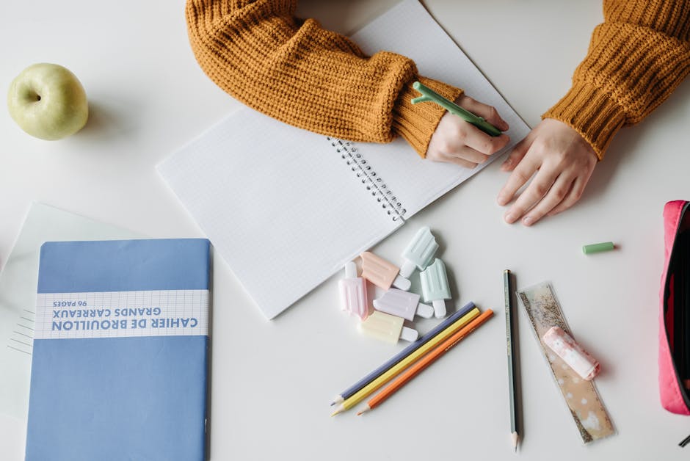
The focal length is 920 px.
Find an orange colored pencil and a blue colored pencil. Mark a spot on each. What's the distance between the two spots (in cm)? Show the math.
Orange colored pencil: pixel (426, 362), depth ≈ 89.2 cm
Blue colored pencil: pixel (402, 354), depth ≈ 89.9 cm
Offset across the image ≈ 2.3 cm
Depth offset = 89.9 - 89.2 = 0.7 cm
Total distance = sqrt(offset across the image^2 + depth offset^2) = sqrt(2.3^2 + 0.7^2) = 2.4 cm
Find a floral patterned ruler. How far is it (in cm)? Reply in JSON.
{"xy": [561, 372], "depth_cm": 88.6}
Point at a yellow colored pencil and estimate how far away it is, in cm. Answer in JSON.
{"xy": [405, 362], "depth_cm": 89.4}
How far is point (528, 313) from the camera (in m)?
0.90
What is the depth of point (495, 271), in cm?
91.5
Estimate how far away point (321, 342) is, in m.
0.91
